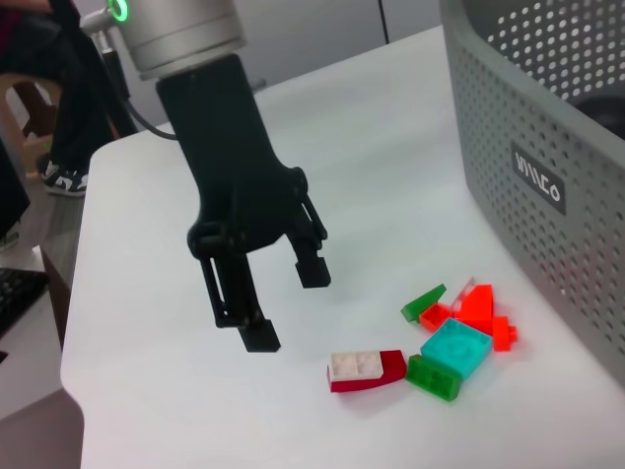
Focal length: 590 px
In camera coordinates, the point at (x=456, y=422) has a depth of 34.0 centimeters.
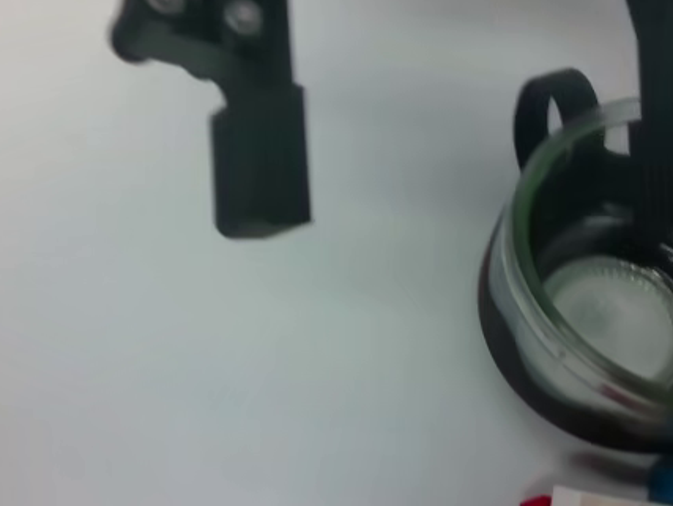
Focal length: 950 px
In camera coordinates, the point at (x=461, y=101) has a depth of 28.0 centimeters.
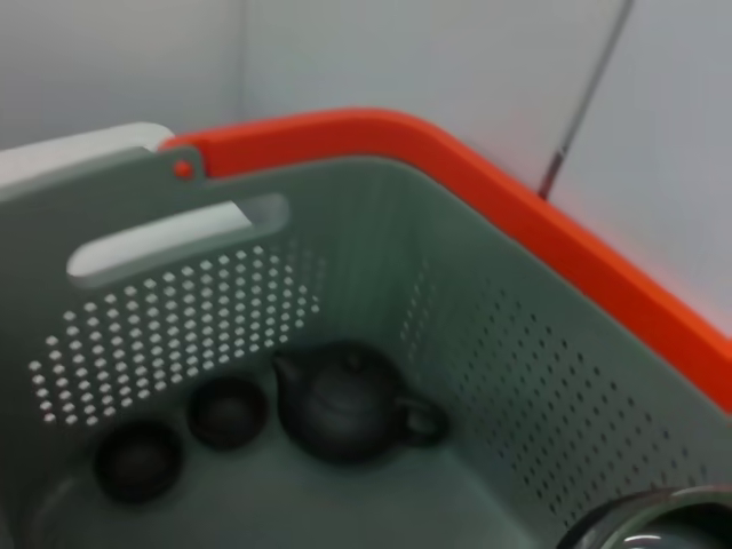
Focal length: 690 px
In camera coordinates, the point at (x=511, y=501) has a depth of 41.9 centimeters.
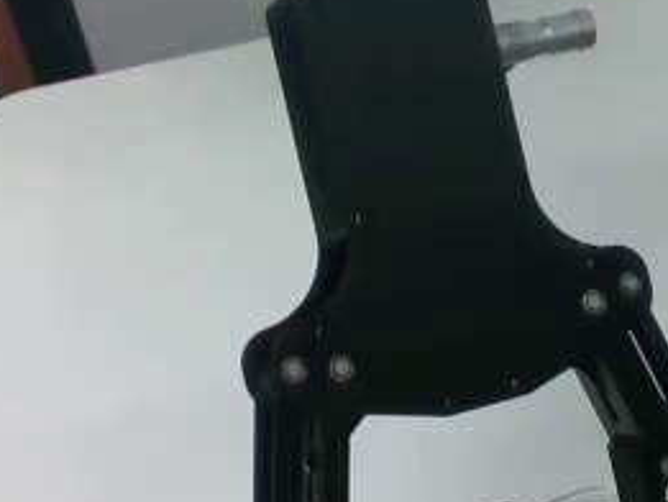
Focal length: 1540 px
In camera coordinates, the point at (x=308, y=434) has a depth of 30.7 centimeters.
